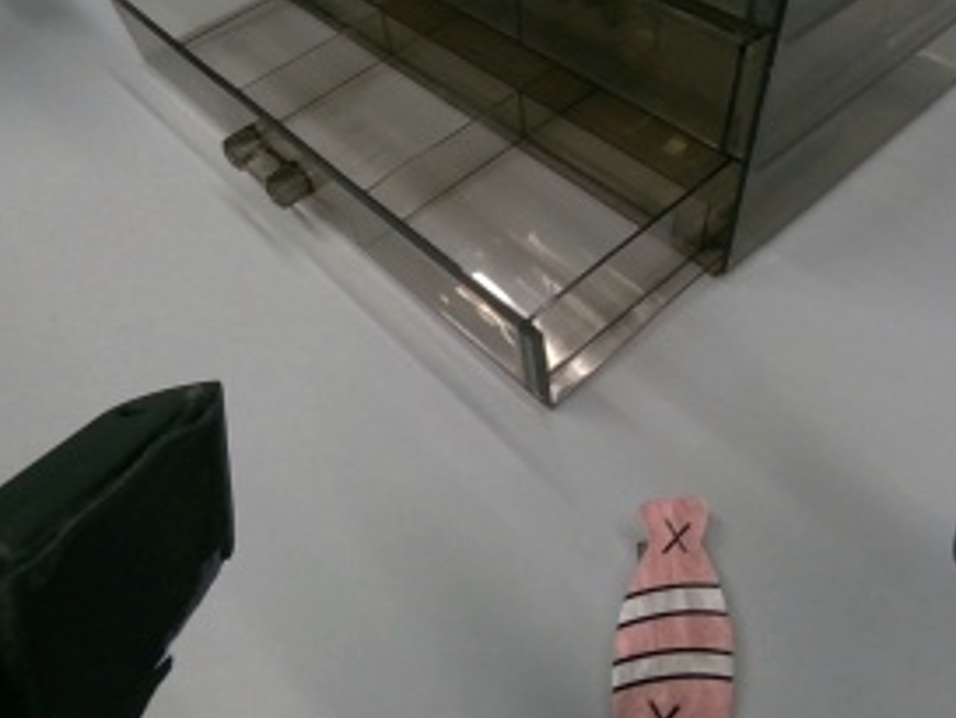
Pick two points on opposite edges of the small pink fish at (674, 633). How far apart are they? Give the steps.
Actual span ≈ 2.2 cm
Edges: (618, 633), (730, 633)
Apparent span = 730 - 618 = 112 px
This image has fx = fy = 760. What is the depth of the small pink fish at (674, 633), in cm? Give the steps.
Distance from the camera = focal length × actual span / apparent span = 760 × 2.2 / 112 = 14.9 cm
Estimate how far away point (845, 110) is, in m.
0.200
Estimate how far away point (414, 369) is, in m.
0.197
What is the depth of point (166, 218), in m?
0.240
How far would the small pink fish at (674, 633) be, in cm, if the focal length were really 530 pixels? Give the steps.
Distance from the camera = focal length × actual span / apparent span = 530 × 2.2 / 112 = 10.4 cm
